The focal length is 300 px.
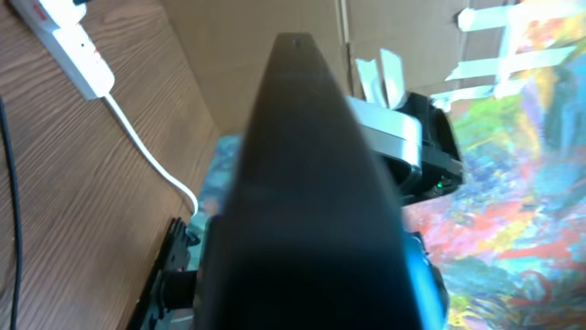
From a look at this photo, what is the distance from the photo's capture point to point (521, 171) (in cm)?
108.1

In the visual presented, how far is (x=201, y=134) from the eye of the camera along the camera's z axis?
83.5cm

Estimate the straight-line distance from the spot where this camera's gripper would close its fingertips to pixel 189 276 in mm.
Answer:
526

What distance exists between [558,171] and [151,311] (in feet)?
4.465

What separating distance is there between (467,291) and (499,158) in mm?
992

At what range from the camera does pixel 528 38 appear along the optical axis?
0.778 metres

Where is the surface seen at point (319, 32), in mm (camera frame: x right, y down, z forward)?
(65, -344, 767)

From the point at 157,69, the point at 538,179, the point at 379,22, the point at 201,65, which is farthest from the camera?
the point at 538,179

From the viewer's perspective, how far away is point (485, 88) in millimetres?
866

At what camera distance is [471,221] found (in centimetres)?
126.8

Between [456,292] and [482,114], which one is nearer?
[482,114]

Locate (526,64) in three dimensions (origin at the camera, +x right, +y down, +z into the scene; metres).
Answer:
(0.648, -0.282, 0.821)

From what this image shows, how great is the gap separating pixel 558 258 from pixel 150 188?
1854 millimetres

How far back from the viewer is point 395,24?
29.60 inches

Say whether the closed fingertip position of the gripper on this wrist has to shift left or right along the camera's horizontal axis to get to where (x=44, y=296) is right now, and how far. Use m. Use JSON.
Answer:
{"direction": "left", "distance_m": 0.291}

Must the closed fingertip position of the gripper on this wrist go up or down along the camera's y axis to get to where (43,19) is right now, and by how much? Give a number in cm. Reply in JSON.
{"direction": "up", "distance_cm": 21.5}

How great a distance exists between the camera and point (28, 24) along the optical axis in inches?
14.83

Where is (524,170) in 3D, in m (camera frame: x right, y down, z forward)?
(0.843, 0.019, 1.077)

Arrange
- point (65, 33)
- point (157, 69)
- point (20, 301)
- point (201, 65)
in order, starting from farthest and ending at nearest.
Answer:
1. point (201, 65)
2. point (157, 69)
3. point (65, 33)
4. point (20, 301)

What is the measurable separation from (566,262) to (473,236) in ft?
1.917

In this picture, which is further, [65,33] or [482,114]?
[482,114]

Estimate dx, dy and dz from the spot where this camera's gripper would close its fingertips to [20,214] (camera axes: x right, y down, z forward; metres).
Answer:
(-0.311, 0.021, 0.241)

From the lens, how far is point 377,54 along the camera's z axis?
2.625 ft

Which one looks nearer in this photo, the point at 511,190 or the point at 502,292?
the point at 511,190

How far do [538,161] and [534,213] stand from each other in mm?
309

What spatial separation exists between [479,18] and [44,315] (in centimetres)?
101.9

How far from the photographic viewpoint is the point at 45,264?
352 mm
